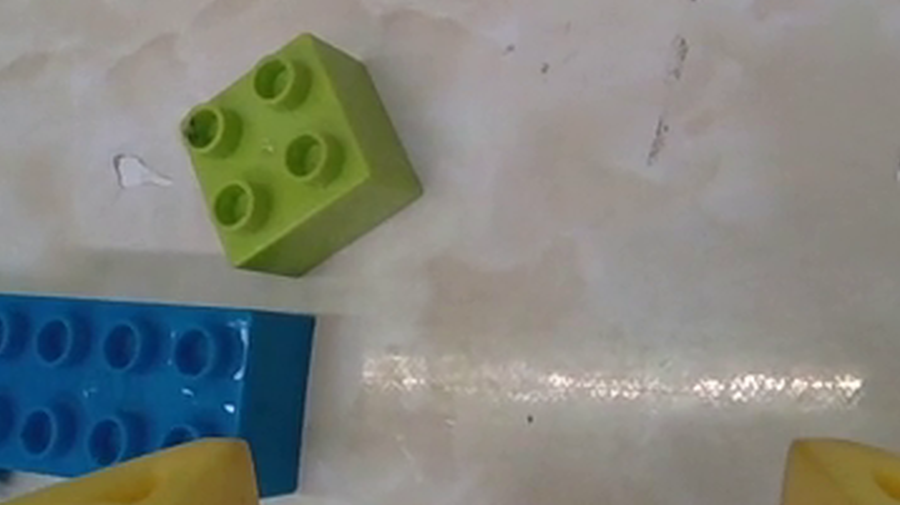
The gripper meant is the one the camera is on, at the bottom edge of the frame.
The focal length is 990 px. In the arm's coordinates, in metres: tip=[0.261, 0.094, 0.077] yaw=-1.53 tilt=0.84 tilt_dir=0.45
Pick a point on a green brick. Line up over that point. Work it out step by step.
Green brick: at (302, 167)
Spot straight below the gripper: (692, 461)
Offset right in the picture ≈ -0.061 m
Offset up in the picture ≈ 0.048 m
Picture right, in the arm's axes = (cos(yaw), sin(yaw)) = (cos(-1.53), sin(-1.53)) = (0.041, -0.999)
Picture up, in the arm's axes = (-sin(yaw), cos(yaw)) = (0.999, 0.041)
Move = offset right × picture right + offset up × picture up = -0.061 × (0.041, -0.999) + 0.048 × (0.999, 0.041) = (0.045, 0.063) m
Goal = tip + move = (0.261, 0.094) + (0.045, 0.063) = (0.306, 0.157) m
Length of the move = √(0.045² + 0.063²) = 0.077 m
Lined up to begin with (within 0.02 m)? 0.077 ≥ 0.02, so no
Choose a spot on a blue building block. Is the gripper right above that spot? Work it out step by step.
Blue building block: at (86, 383)
Spot straight below the gripper: (692, 461)
Offset right in the picture ≈ -0.105 m
Offset up in the picture ≈ 0.012 m
Picture right, in the arm's axes = (cos(yaw), sin(yaw)) = (cos(-1.53), sin(-1.53)) = (0.041, -0.999)
Picture up, in the arm's axes = (-sin(yaw), cos(yaw)) = (0.999, 0.041)
Move = offset right × picture right + offset up × picture up = -0.105 × (0.041, -0.999) + 0.012 × (0.999, 0.041) = (0.008, 0.105) m
Goal = tip + move = (0.261, 0.094) + (0.008, 0.105) = (0.269, 0.199) m
Length of the move = √(0.008² + 0.105²) = 0.105 m
Lined up (within 0.02 m)? 0.105 ≥ 0.02, so no
